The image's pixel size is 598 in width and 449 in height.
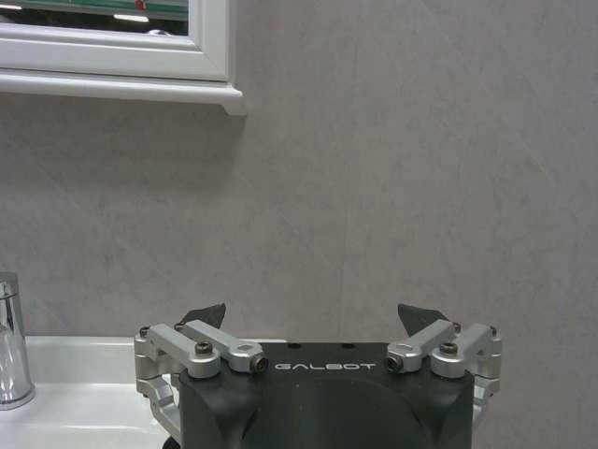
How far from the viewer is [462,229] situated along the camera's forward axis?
62.0 centimetres

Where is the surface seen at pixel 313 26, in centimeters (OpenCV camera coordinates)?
(3.1, -30.8, 55.6)

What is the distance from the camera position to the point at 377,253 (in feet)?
2.026

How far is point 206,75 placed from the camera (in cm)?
45.3

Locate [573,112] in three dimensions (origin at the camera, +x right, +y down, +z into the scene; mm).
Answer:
(468, -191, 601)

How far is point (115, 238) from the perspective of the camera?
0.585 metres

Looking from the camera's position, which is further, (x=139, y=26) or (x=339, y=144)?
(x=339, y=144)

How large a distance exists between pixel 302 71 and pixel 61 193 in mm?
423

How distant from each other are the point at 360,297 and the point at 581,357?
441 millimetres

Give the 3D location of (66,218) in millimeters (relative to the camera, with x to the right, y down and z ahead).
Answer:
(-359, -14, 575)

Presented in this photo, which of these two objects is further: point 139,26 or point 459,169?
point 459,169

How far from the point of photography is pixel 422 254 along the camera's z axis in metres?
0.623

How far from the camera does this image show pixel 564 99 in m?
0.597

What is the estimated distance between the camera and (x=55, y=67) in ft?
1.442

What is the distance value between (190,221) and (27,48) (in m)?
0.298

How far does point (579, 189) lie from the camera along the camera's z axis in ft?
2.042

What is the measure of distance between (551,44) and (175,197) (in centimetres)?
65.5

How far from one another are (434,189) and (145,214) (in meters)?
0.476

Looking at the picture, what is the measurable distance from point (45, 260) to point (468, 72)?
74.5 cm

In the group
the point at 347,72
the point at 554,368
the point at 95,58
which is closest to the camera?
the point at 95,58

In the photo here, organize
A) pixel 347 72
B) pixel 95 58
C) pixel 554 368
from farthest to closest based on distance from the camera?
pixel 554 368
pixel 347 72
pixel 95 58

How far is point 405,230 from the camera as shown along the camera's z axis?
2.016ft

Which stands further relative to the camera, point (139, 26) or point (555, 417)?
point (555, 417)
